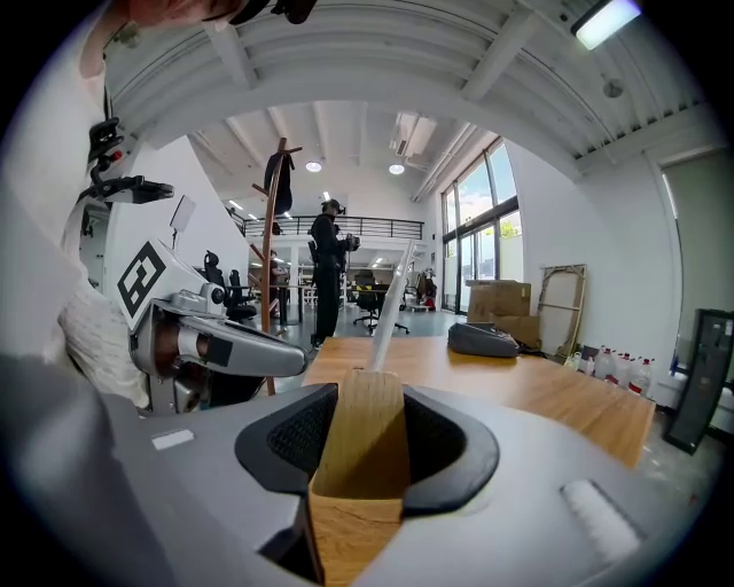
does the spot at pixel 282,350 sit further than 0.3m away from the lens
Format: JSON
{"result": false}
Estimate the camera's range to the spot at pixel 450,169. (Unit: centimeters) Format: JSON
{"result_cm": 408.9}
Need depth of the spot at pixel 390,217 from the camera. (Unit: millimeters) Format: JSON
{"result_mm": 5754}
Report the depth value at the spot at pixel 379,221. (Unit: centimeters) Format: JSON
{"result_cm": 574.1}
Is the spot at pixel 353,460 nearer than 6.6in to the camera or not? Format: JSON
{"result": true}
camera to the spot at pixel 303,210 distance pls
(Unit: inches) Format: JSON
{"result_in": 219.9}
